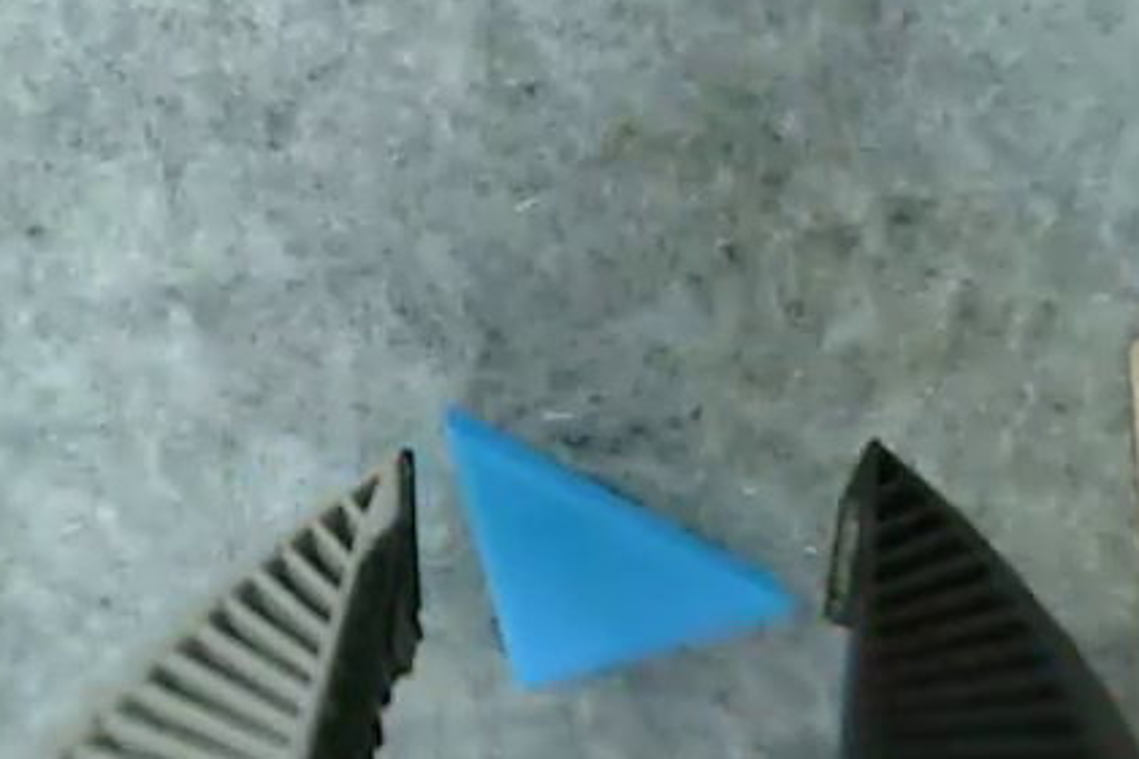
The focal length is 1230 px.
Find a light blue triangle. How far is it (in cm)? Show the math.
Location: (600, 584)
Edges: (529, 684), (626, 502)
Size in pixels = √((626 − 529)² + (684 − 502)²) = 206 px
Physical size ≈ 2.3 cm
Depth = focal length × physical size ÷ size in pixels = 1230 × 2.3 ÷ 206 = 13.7 cm
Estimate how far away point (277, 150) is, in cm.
14.0
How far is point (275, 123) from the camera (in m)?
0.14
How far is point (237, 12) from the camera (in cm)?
13.8
